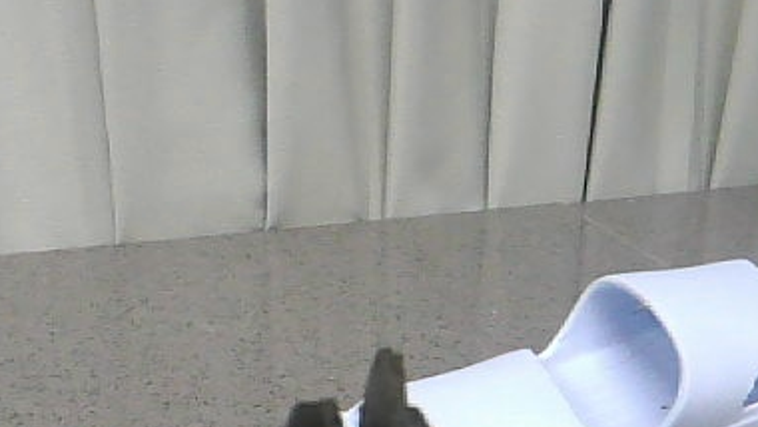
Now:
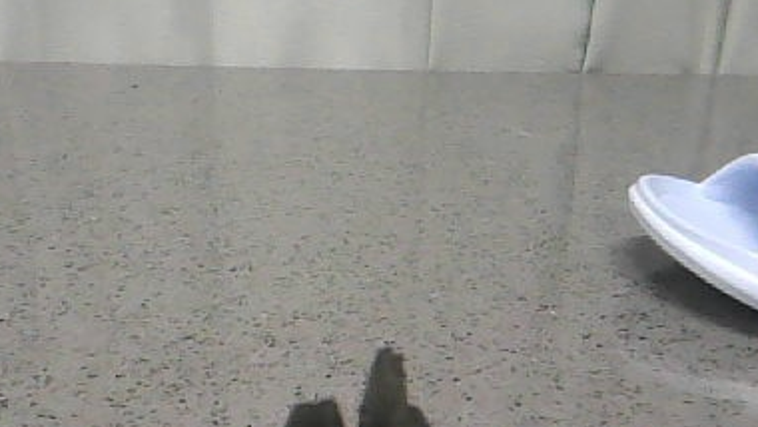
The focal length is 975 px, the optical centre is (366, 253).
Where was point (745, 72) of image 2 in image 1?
[408, 215]
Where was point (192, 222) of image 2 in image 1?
out of view
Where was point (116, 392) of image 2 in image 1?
out of view
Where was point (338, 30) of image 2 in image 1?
[17, 215]
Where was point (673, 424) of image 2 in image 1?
out of view
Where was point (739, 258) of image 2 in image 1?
out of view
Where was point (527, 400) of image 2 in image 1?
out of view
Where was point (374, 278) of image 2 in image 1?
out of view
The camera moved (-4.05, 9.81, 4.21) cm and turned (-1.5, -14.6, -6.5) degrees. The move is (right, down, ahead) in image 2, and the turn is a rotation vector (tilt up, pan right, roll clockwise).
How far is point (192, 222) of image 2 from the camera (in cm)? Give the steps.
Same point in image 1: out of view, so can't triangulate
Estimated depth ≈ 44.1 cm
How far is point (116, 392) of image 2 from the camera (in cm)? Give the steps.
Same point in image 1: out of view, so can't triangulate
Estimated depth ≈ 30.4 cm
